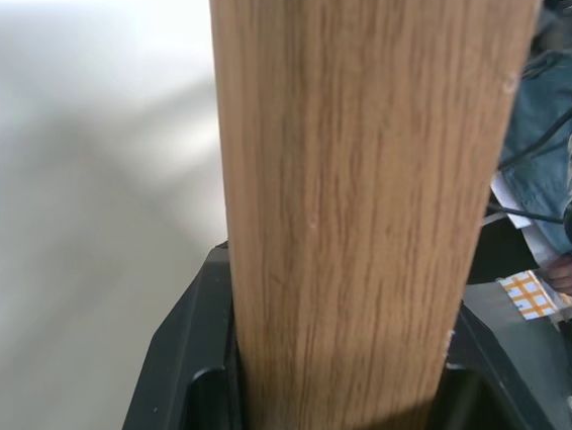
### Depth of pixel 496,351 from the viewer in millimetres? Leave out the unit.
66

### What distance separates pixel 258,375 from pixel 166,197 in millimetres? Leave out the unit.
167

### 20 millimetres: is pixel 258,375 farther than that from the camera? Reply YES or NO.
YES

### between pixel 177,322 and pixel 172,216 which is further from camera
pixel 172,216

